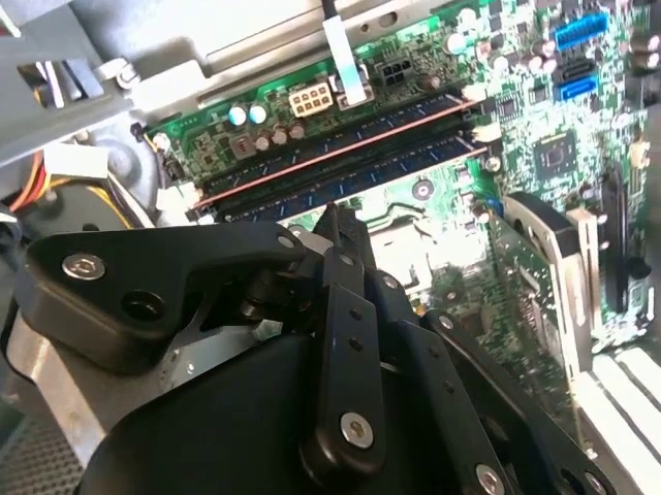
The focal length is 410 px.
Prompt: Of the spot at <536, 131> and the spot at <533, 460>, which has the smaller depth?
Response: the spot at <533, 460>

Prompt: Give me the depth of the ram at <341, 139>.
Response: 7.5 inches

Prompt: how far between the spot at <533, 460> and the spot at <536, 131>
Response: 7.1 inches

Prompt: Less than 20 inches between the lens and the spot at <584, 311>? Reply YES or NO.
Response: YES

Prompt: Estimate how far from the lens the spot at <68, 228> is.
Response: 9.5 inches

